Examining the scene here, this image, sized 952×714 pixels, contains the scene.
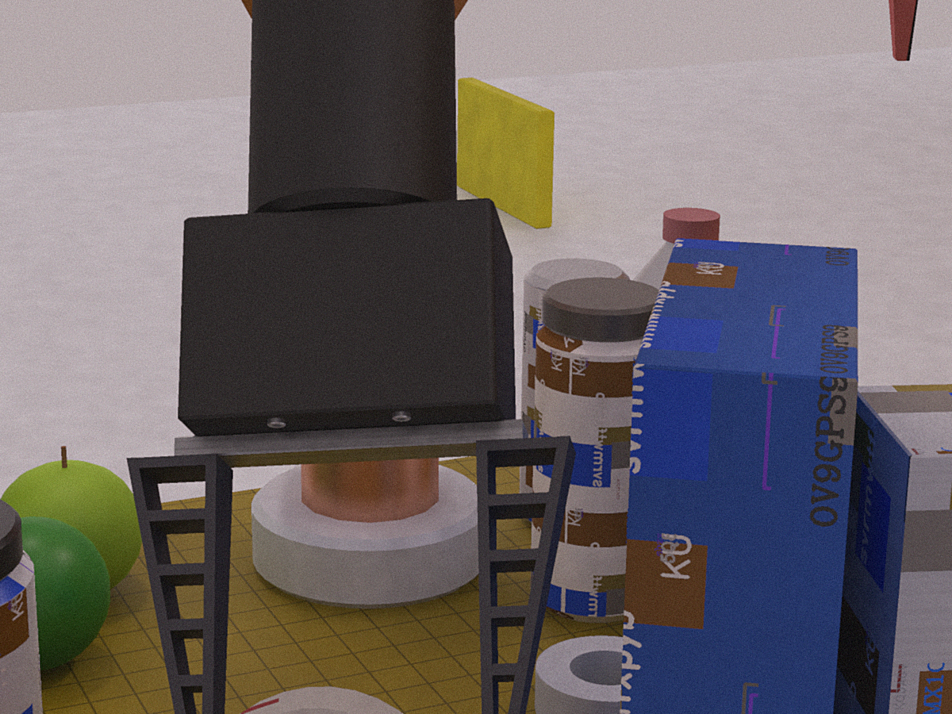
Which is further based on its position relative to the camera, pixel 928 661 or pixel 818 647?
pixel 928 661

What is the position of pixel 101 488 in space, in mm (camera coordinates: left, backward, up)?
(172, -931, -60)

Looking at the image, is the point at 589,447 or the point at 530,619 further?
the point at 589,447

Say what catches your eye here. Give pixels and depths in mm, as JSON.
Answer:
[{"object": "ball", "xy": [65, 589], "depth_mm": 853}]

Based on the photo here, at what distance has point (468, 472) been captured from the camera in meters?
1.114

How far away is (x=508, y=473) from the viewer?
3.654 ft

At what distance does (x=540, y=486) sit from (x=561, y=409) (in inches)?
1.70

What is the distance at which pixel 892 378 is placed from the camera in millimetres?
3339

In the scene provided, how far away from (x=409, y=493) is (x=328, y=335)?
1.385ft

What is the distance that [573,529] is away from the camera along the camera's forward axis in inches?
36.13

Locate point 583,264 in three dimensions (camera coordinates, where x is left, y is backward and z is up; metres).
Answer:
(-0.054, -1.022, 0.047)

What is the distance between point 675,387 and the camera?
60.4 centimetres

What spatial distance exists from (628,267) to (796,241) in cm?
42.0

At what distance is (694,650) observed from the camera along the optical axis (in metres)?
0.629

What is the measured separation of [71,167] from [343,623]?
12.895 feet

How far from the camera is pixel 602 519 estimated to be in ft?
2.996

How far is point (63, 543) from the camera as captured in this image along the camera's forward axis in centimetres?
86.3

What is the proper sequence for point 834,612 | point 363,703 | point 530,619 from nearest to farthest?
point 363,703 → point 530,619 → point 834,612
